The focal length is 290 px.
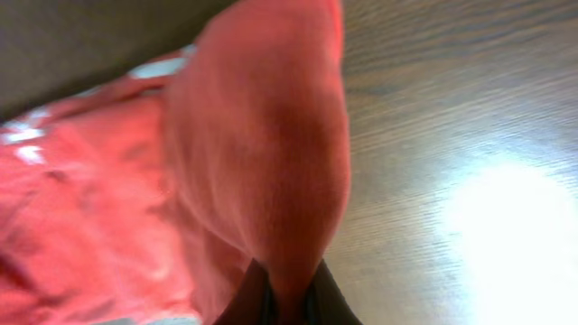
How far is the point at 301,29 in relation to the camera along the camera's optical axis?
153mm

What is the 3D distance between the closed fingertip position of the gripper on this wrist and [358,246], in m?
0.125

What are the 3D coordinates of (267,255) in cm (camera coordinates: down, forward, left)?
(2.6, 8.1, 0.5)

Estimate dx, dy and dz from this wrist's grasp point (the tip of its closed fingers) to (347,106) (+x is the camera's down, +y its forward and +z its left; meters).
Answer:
(-0.068, 0.082, -0.037)

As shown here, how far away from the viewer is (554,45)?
0.479 ft

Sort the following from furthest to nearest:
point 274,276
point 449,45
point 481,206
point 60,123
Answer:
point 60,123 > point 481,206 > point 449,45 > point 274,276

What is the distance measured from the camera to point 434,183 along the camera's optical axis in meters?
0.181

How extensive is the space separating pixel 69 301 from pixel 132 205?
0.397 ft

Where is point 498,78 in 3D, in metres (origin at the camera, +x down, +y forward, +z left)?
(-0.045, 0.156, -0.114)

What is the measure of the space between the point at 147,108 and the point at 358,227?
0.162 metres

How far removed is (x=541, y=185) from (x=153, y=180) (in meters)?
0.246

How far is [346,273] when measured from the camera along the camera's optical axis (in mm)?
216

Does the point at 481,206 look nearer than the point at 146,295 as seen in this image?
Yes

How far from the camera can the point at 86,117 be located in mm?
198

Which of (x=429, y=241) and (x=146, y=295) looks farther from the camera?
(x=146, y=295)

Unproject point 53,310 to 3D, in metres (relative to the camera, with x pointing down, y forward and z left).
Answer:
(0.131, 0.256, 0.205)

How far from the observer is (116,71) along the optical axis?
19.9cm

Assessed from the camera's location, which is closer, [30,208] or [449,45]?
[449,45]

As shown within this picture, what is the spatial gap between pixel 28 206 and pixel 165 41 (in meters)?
0.179

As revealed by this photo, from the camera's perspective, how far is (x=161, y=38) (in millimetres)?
185

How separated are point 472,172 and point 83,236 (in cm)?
28.7

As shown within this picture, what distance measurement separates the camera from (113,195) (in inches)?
8.57

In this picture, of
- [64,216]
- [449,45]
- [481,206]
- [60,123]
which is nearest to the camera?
[449,45]

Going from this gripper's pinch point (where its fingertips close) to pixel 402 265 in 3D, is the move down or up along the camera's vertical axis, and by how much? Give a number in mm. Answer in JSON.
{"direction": "down", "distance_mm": 38}

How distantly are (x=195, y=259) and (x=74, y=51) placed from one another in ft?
0.556

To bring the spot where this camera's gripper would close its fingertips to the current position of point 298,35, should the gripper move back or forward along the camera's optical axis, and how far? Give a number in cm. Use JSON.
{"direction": "forward", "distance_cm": 5.7}

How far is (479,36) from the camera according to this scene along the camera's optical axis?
0.496ft
